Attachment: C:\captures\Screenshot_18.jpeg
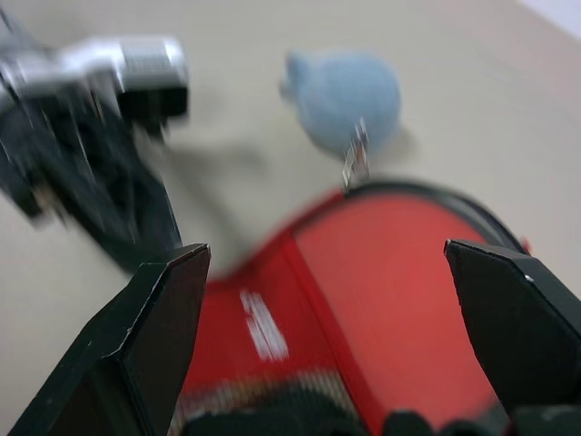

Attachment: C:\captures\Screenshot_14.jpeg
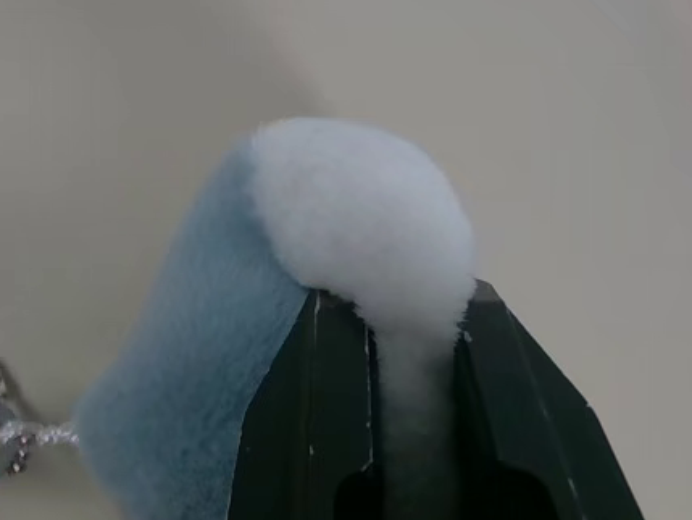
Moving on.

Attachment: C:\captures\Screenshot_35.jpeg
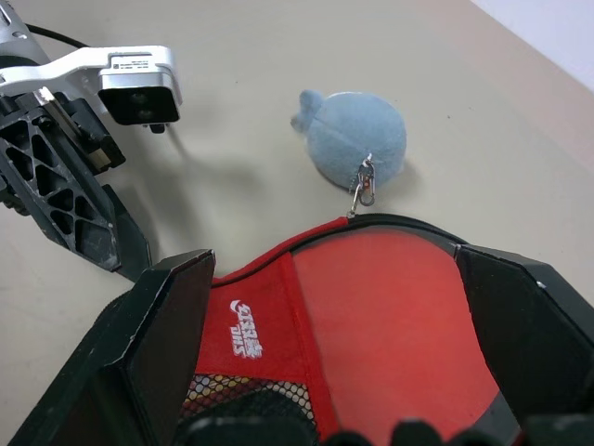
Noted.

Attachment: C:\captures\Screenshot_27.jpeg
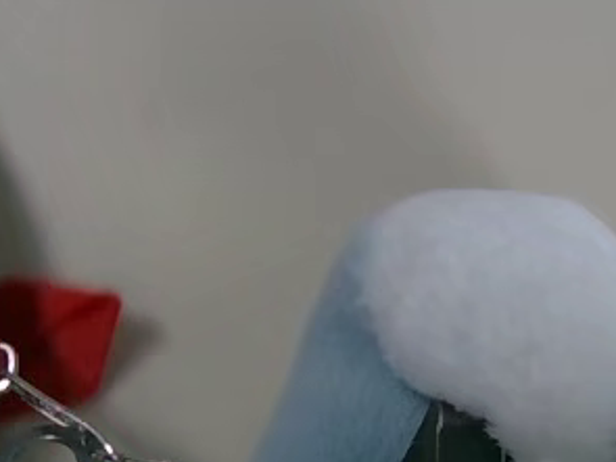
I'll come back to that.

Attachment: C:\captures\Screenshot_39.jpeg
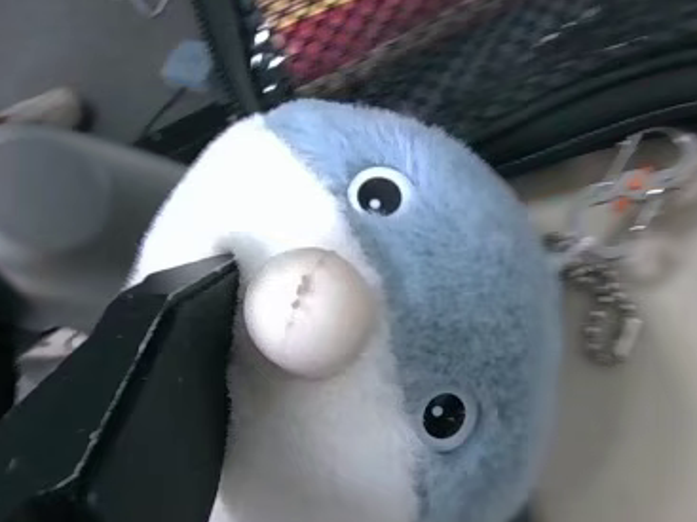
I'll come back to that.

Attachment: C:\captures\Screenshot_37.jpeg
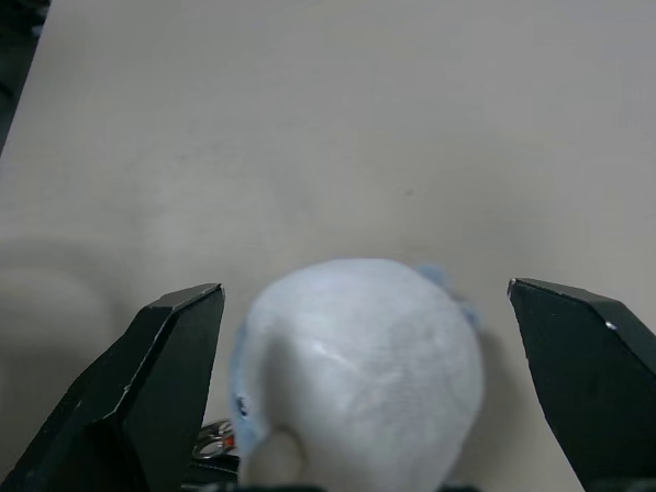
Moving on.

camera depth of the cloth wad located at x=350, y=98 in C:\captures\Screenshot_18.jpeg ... 23.0 cm
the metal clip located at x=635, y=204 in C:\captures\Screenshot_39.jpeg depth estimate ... 14.3 cm
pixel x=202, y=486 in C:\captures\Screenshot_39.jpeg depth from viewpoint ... 8.6 cm
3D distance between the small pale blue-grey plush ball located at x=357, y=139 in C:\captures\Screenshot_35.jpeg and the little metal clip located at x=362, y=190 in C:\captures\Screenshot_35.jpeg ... 3.7 cm
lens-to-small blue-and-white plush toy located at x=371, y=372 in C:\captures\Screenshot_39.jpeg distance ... 10.0 cm
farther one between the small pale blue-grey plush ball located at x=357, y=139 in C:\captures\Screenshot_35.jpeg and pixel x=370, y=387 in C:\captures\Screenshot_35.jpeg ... the small pale blue-grey plush ball located at x=357, y=139 in C:\captures\Screenshot_35.jpeg
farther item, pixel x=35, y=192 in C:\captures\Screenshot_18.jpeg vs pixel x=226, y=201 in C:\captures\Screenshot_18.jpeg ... pixel x=226, y=201 in C:\captures\Screenshot_18.jpeg
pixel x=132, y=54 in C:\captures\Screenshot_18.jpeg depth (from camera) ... 17.7 cm
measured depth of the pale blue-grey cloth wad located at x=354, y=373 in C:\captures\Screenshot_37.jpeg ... 11.2 cm
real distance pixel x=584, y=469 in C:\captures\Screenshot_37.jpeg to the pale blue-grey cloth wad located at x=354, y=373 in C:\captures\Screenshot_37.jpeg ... 5.3 cm
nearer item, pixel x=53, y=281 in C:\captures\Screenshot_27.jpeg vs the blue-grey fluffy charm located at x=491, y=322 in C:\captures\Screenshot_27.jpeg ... the blue-grey fluffy charm located at x=491, y=322 in C:\captures\Screenshot_27.jpeg
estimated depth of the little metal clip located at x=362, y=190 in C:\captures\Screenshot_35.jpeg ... 25.9 cm
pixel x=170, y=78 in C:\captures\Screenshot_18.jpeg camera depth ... 18.6 cm
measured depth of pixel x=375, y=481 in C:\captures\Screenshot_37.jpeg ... 10.3 cm
